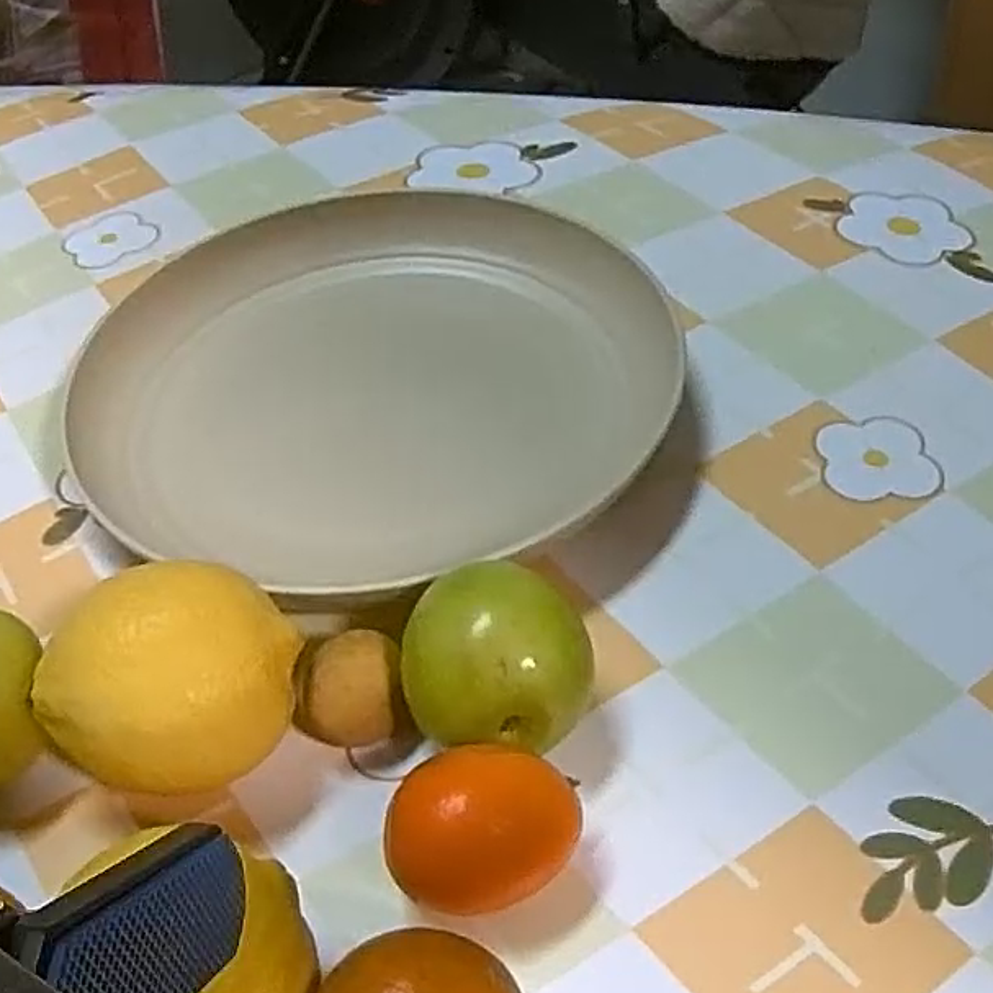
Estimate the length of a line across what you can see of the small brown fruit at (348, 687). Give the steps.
Actual span ≈ 3.0 cm
Opposite edges: (348, 630), (348, 750)
Apparent span = 750 - 630 = 120 px
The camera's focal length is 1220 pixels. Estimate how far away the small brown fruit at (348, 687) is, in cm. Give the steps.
Distance = focal length · actual span / apparent span = 1220 · 3.0 / 120 = 30.5 cm
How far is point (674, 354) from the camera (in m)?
0.375
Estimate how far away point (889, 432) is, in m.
0.391
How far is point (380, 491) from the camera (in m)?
0.363
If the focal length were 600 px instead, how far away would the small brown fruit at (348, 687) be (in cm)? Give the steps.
Distance = focal length · actual span / apparent span = 600 · 3.0 / 120 = 15.0 cm
